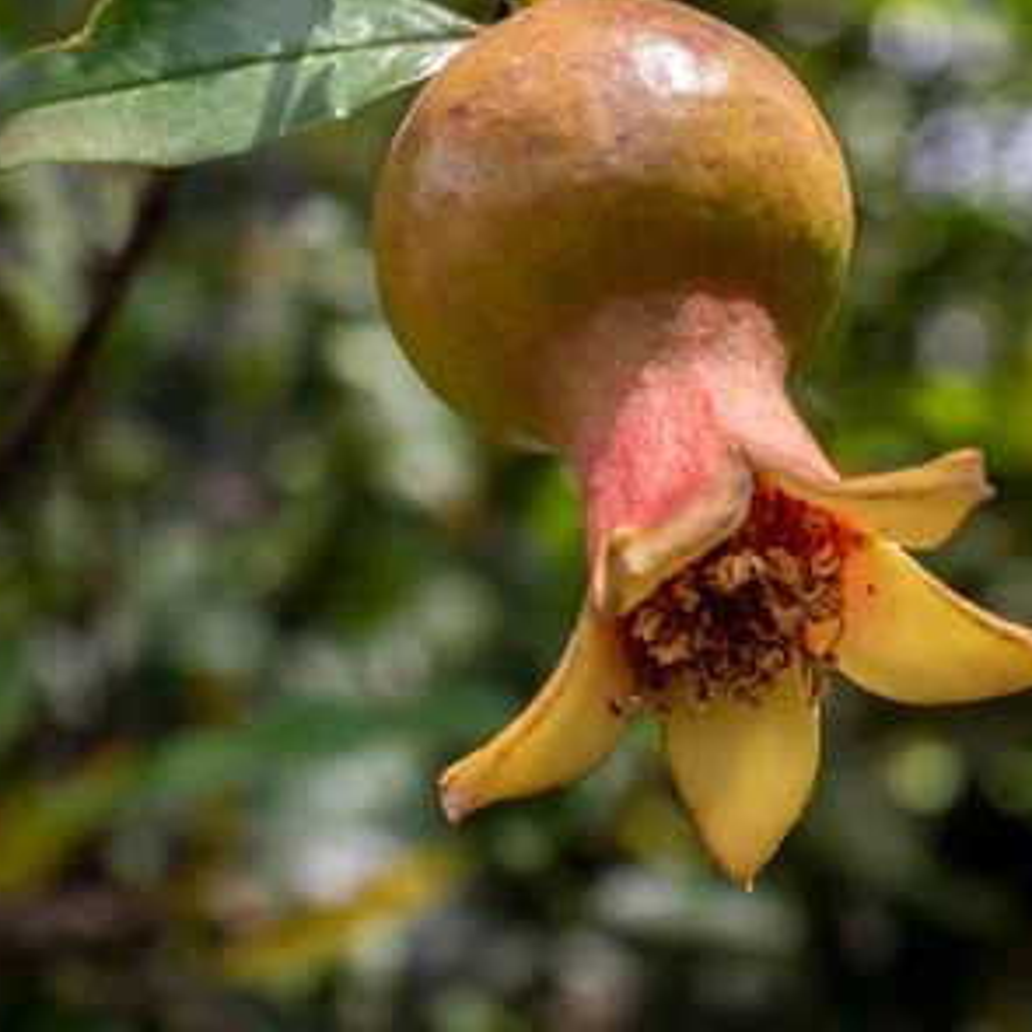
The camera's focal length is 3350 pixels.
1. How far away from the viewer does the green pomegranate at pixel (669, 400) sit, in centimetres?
~25.7 centimetres
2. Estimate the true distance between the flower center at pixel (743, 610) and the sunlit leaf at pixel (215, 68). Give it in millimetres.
~62 millimetres
